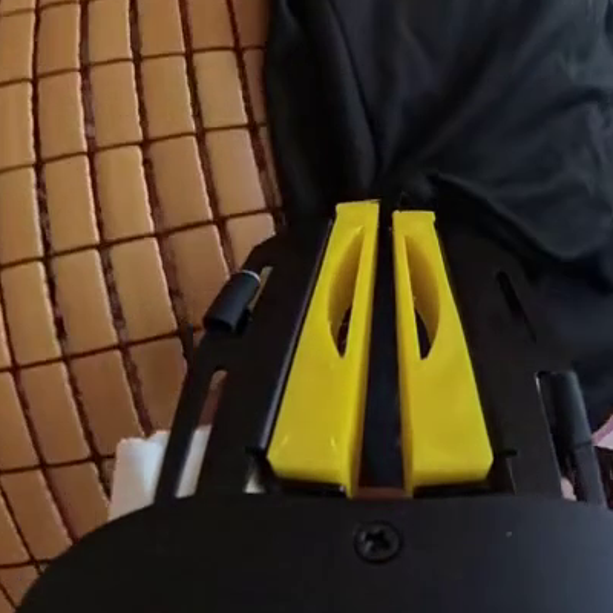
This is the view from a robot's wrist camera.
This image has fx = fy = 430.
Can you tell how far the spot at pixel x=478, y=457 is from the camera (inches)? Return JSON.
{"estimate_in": 2.5}
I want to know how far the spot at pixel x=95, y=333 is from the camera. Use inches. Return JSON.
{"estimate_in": 6.6}
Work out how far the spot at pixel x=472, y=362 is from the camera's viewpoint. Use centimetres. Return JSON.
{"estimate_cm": 7.7}
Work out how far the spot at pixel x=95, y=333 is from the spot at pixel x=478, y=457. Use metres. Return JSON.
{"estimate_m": 0.151}
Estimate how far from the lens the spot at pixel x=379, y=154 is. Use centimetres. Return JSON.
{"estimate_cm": 18.9}
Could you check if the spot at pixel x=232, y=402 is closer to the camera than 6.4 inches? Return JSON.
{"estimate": true}
